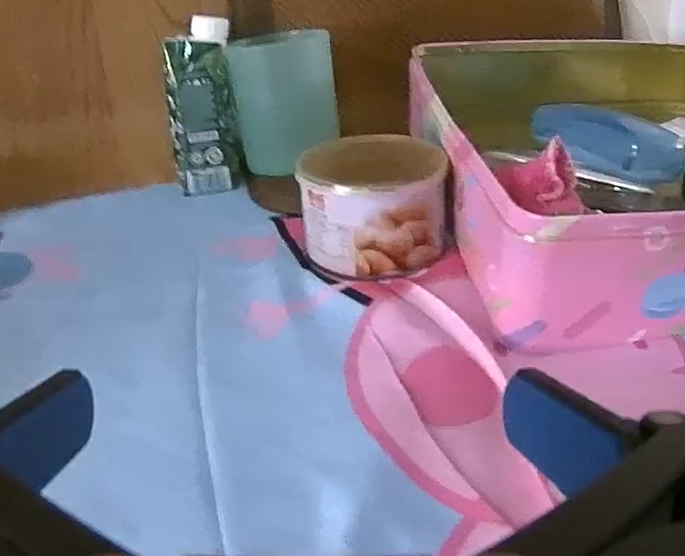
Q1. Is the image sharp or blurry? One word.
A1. Blurry

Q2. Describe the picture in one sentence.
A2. A gripper faces a table with a blue and pink cloth, holding a short can with nuts pictured on it, a green carton, a teal cup and an open pink container of odds and ends.

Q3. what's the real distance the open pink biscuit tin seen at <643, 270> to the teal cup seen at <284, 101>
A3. Just about 29.9 cm.

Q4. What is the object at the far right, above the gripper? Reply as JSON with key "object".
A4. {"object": "open pink box"}

